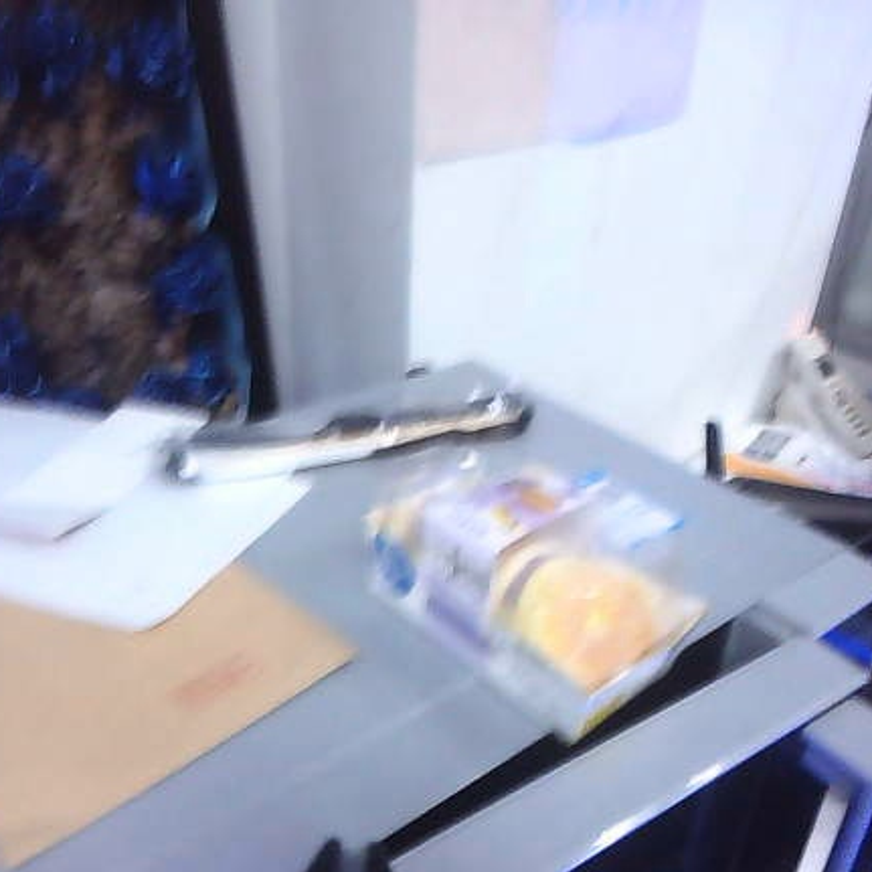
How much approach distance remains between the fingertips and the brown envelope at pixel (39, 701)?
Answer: About 19.8 centimeters
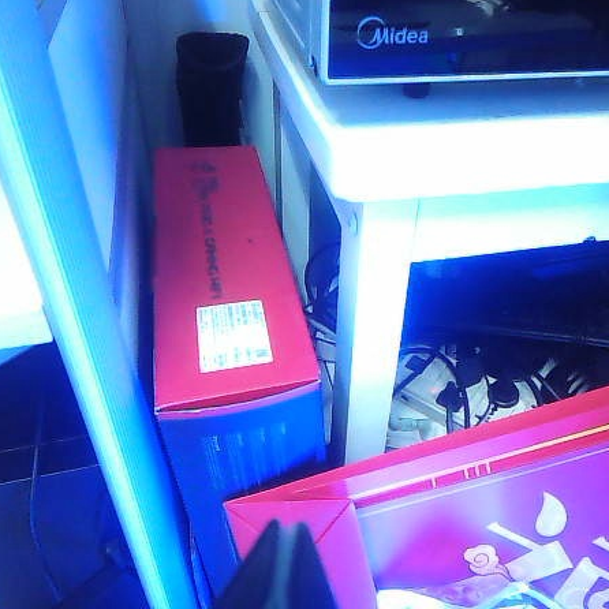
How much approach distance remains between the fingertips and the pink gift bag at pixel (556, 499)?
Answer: About 27.2 centimeters
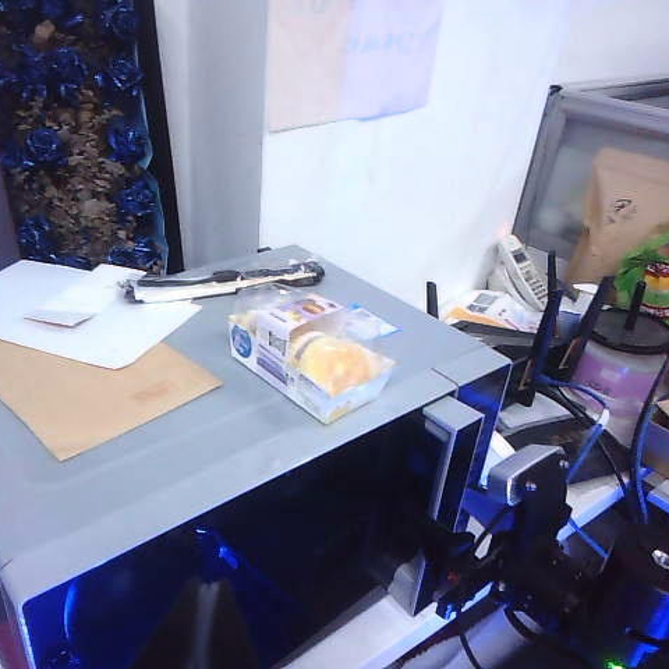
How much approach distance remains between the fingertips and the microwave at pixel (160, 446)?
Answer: About 28.9 centimeters
